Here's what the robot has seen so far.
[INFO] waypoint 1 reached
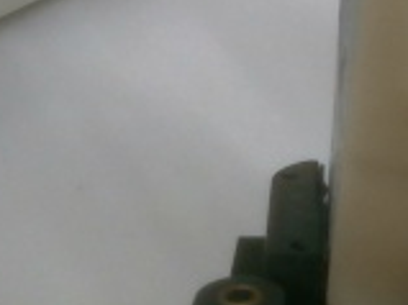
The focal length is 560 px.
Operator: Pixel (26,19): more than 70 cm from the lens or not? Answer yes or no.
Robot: No.
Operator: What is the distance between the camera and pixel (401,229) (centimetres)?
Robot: 6.1 cm.
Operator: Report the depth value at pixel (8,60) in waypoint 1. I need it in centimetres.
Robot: 29.0 cm.
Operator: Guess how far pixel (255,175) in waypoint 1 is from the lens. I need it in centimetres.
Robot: 21.2 cm.
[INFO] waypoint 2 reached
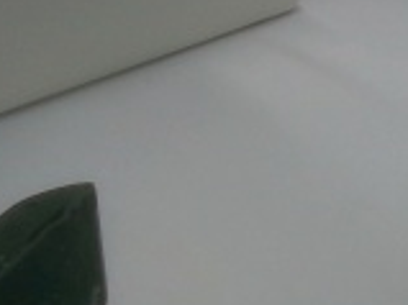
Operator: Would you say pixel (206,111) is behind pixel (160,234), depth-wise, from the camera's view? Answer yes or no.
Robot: Yes.
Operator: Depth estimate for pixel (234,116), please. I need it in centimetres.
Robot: 34.6 cm.
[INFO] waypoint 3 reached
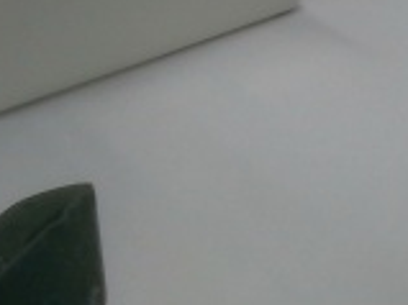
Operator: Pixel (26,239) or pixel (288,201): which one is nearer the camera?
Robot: Pixel (26,239).
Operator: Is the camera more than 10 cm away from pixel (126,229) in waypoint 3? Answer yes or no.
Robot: Yes.
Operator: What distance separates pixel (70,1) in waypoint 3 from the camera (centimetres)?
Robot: 36.3 cm.
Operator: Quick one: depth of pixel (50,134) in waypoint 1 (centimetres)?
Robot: 25.2 cm.
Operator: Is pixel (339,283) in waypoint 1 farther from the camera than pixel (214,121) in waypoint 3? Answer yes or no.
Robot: No.
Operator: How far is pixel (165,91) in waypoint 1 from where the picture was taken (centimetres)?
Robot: 25.1 cm.
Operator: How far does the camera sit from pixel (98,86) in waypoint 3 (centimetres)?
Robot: 39.7 cm.
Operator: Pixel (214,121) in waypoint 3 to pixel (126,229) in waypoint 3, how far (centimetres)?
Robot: 9.6 cm.
